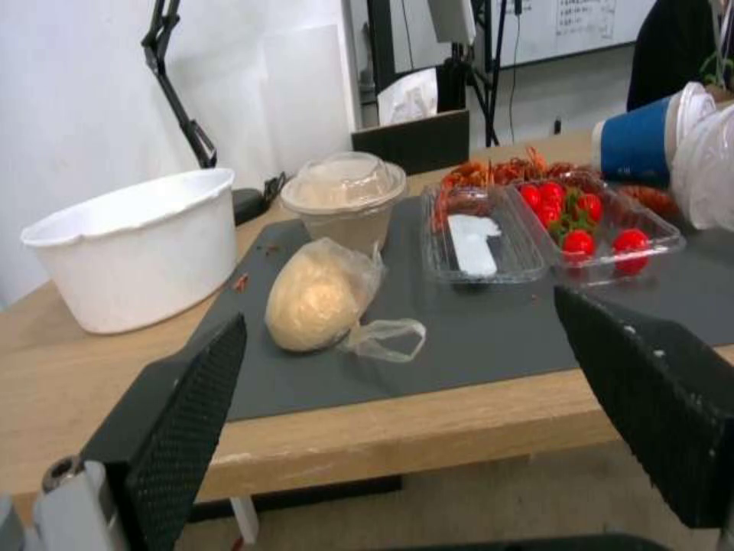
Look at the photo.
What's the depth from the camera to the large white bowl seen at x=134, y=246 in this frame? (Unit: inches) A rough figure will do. 14 in
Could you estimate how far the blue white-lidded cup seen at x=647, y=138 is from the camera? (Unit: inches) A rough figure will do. 18 in
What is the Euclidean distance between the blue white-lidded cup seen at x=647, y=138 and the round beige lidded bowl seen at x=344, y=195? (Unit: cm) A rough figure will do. 38 cm
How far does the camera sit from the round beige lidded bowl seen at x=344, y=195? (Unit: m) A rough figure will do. 0.39 m
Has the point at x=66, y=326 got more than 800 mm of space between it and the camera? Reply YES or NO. NO
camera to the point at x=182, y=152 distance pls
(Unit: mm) 823 mm
